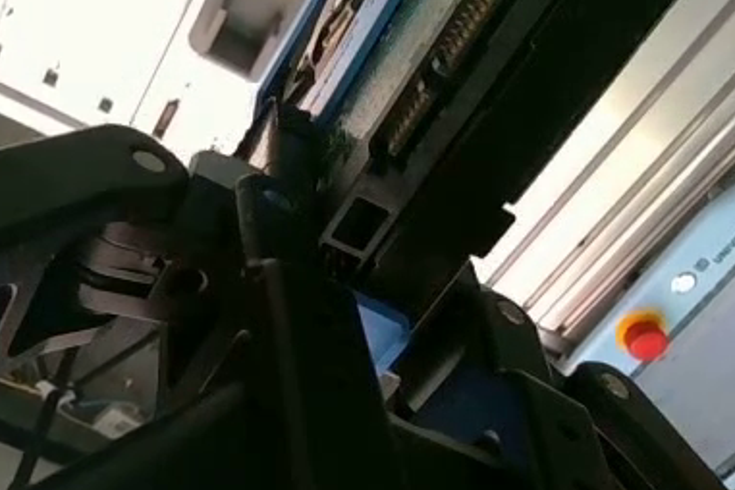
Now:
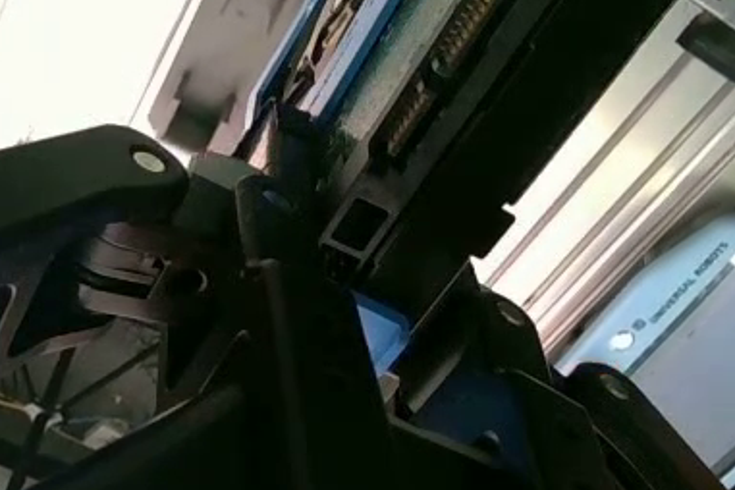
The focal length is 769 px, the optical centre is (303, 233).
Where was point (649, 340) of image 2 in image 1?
[711, 283]
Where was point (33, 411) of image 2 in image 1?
[45, 389]
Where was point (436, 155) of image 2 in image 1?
moved
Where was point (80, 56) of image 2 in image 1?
out of view
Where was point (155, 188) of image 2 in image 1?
on the gripper
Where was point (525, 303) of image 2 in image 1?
[579, 247]
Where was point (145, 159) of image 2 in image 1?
on the gripper
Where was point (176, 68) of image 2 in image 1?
out of view
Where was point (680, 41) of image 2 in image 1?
out of view
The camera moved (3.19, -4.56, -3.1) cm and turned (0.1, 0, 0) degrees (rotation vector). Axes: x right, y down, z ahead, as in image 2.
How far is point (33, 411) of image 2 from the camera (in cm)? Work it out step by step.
In image 1: (45, 389)
Lens distortion: small
With the camera's turn undone = (45, 389) rotated by (-0.1, 0, 0) degrees = (45, 390)
Shift in y = 390 - 411 = -21 px
Pixels from centre = 390 - 233 = 157 px
Depth = (focal length * move down - pixels from centre * move ahead) / shift = (769 * (-4.56) - 157 * (-3.1)) / (-21) = (-3506.64 - (-486.7)) / (-21) = -3019.94 / (-21) = 143.8 cm
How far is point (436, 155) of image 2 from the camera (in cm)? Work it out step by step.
In image 1: it moved, so can't triangulate
Depth by eye: about 11.4 cm
